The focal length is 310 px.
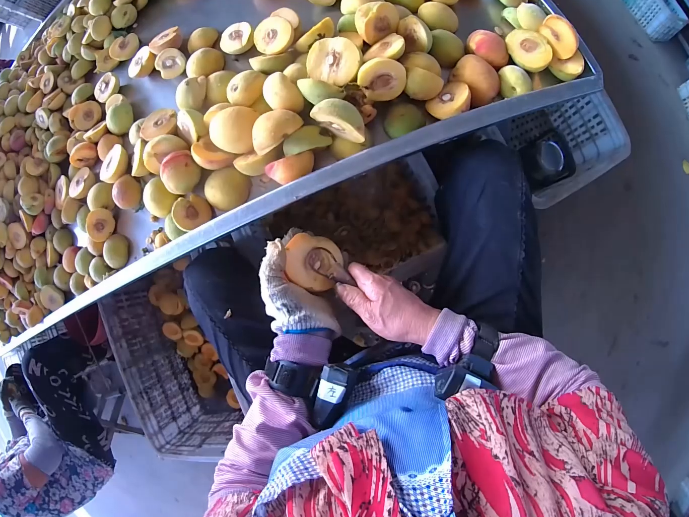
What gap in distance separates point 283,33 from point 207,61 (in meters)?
0.137

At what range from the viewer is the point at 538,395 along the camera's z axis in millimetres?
247

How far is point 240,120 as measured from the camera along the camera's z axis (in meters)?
0.328

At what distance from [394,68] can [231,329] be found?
1.220ft

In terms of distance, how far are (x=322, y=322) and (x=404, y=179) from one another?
372 mm

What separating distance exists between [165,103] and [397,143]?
1.330ft

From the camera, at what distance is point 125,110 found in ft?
1.295

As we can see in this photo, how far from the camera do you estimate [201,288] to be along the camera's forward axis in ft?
1.214

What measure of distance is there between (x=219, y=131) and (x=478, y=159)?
1.023 feet

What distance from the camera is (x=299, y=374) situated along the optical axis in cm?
30.6

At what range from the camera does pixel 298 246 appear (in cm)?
35.3

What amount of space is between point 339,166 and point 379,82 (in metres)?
0.112

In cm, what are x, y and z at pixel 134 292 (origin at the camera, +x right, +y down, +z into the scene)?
(-59.4, 10.0, 73.3)

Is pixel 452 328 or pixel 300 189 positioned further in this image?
pixel 300 189

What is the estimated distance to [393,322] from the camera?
308 mm

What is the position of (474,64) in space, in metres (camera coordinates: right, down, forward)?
(0.174, -0.238, 0.307)

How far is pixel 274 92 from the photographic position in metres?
0.318

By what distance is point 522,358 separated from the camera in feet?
0.865

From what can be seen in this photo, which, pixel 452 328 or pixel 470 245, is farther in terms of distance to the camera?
pixel 470 245

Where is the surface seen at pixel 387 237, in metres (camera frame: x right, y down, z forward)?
(0.082, -0.038, 0.581)

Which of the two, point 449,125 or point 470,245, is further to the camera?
point 470,245
